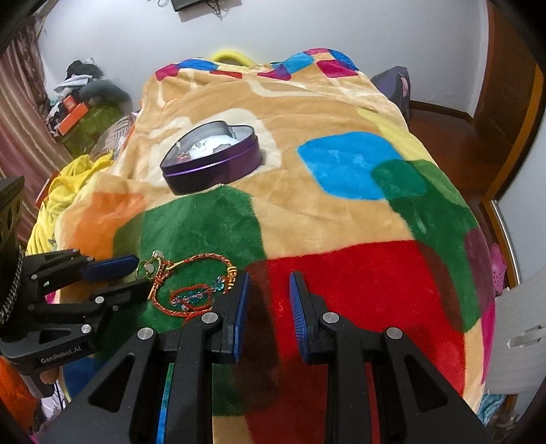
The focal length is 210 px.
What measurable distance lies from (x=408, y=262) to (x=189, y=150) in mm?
228

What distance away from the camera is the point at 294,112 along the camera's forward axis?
0.25 metres

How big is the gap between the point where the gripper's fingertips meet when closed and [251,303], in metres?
0.02

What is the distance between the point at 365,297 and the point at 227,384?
0.09m

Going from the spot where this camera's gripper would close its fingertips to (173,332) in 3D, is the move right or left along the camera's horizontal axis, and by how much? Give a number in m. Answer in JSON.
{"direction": "left", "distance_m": 0.038}

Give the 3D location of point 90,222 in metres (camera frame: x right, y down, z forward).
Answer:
(-0.193, -0.004, 0.173)

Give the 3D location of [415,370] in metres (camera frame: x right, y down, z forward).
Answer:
(0.051, 0.049, 0.045)

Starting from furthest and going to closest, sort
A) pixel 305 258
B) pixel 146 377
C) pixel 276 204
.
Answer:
1. pixel 276 204
2. pixel 305 258
3. pixel 146 377

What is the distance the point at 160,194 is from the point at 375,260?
0.700 ft

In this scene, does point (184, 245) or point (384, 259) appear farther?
point (184, 245)

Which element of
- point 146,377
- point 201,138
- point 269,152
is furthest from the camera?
point 201,138

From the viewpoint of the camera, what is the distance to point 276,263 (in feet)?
0.43

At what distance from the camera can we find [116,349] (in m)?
0.11

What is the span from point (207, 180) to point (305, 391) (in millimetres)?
182

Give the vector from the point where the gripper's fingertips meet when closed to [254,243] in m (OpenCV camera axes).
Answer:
(-0.009, -0.025, 0.015)

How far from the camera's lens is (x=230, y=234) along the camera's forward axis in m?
0.15

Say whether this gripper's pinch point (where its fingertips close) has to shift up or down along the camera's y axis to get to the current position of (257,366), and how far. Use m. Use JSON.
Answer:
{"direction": "down", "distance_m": 0.043}

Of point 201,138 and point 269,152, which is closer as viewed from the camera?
point 269,152

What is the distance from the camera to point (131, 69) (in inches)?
40.59

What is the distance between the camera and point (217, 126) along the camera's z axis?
0.23 metres

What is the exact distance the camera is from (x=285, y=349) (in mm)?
102

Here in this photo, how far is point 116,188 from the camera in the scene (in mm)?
218

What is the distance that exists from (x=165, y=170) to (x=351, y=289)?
0.18m

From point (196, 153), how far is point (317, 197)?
13.6 centimetres

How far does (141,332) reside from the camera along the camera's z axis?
63 mm

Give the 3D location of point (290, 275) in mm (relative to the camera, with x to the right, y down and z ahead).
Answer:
(14, 28, 117)

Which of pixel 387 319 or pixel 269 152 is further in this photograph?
pixel 269 152
